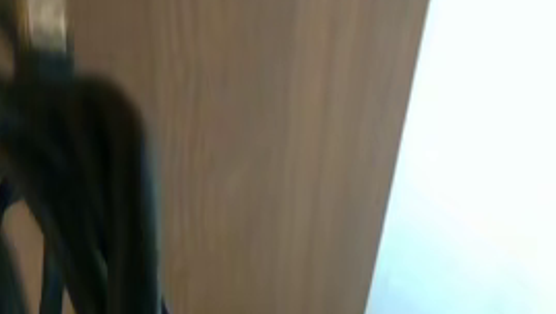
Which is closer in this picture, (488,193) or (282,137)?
(282,137)

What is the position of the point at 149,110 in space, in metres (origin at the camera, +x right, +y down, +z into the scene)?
(-0.071, -0.026, 0.364)

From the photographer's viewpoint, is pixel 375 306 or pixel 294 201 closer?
pixel 294 201

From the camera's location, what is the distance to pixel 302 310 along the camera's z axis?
635 mm

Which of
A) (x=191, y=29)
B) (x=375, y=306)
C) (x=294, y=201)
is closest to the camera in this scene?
(x=191, y=29)

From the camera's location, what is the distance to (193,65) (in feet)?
1.222

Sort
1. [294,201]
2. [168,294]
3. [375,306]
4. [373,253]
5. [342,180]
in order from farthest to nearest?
[375,306] → [373,253] → [342,180] → [294,201] → [168,294]

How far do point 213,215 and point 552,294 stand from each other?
288 mm

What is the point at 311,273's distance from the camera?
2.008 ft

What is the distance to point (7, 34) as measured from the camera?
27.1cm

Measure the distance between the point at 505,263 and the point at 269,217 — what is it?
0.682 ft

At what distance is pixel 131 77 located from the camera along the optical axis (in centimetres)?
34.1

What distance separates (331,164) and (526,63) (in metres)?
0.150

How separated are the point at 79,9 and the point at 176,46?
0.070 metres

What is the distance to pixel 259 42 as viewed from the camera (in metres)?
0.405

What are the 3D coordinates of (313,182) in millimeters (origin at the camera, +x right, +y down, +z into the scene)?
(24, 20, 536)

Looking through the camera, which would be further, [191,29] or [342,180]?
[342,180]

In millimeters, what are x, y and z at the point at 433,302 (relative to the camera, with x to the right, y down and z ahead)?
(141, 138, 673)

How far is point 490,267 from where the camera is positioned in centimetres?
60.3

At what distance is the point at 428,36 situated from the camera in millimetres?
541

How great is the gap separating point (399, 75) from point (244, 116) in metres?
0.171

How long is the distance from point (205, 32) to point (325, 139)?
0.176 metres

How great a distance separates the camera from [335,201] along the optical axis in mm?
578
